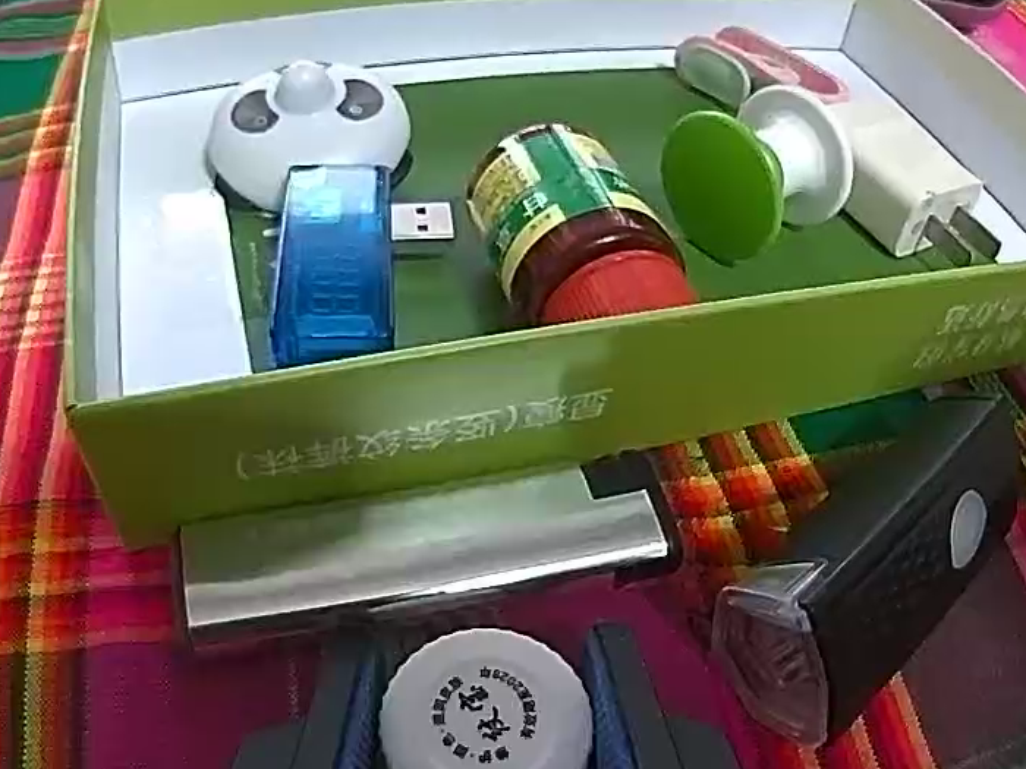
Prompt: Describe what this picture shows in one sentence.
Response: An open green box holding a red-capped jar, a blue USB stick, a white plug adapter and other small items sits on a colorful plaid cloth, with a silver case and a black object in front of it and a gripper at the bottom edge.

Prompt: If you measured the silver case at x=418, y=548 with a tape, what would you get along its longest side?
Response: 2.9 inches

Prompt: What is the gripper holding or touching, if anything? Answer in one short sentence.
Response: There is a round white cap with black writing between its jaws.

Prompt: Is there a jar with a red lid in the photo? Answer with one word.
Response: Yes

